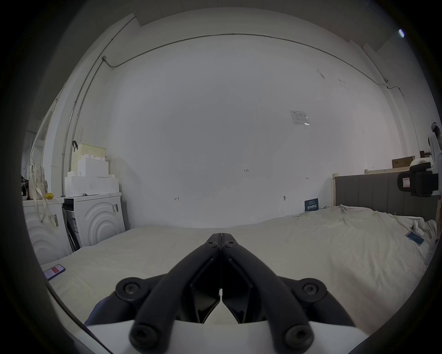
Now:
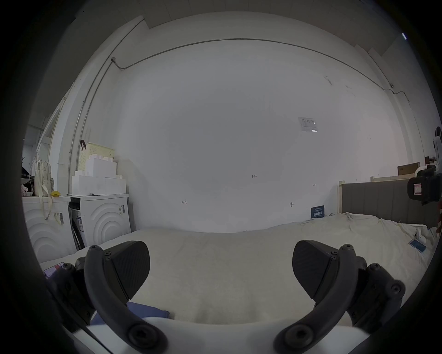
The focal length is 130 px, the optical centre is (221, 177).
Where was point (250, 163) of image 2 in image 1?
[241, 157]
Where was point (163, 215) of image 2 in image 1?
[157, 213]
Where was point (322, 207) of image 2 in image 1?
[316, 200]
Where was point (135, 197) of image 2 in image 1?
[128, 195]
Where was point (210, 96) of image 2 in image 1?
[200, 92]
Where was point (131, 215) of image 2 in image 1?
[125, 214]
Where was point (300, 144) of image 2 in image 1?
[292, 137]
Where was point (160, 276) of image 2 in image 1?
[153, 273]
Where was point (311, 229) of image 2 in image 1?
[304, 223]
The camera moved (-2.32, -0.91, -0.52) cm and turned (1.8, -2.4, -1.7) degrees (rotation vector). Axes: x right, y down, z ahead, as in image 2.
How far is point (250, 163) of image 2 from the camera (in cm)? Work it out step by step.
Match in image 1: (241, 157)
Lens distortion: small
Corrected for the turn = (241, 157) rotated by (-1.8, 2.4, 1.7) degrees = (247, 162)
Shift in x = 247 - 250 = -3 px, too small to triangulate
Depth by eye ≈ 113.5 cm
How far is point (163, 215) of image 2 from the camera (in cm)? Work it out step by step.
Match in image 1: (157, 213)
Lens distortion: too large to triangulate
Depth by eye ≈ 116.2 cm
